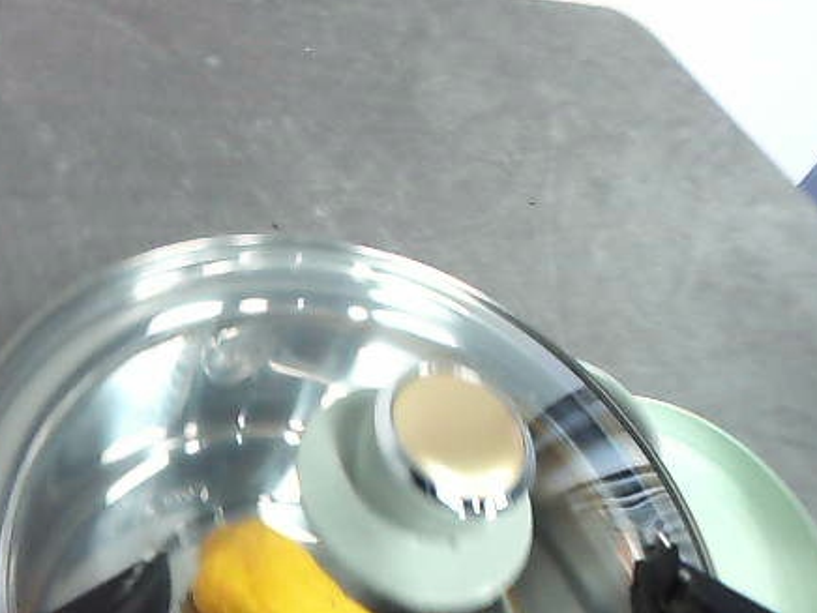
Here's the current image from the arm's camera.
Query: Do you need to move left to be aligned with the lid located at (148, 415)? (Y/N)
Result: Y
Query: What forward distance along the tool axis separates the fingertips from the lid located at (148, 415), in mm? Use a full sentence.
Result: The gripper's remaining advance to be level with the lid located at (148, 415) is 168 millimeters.
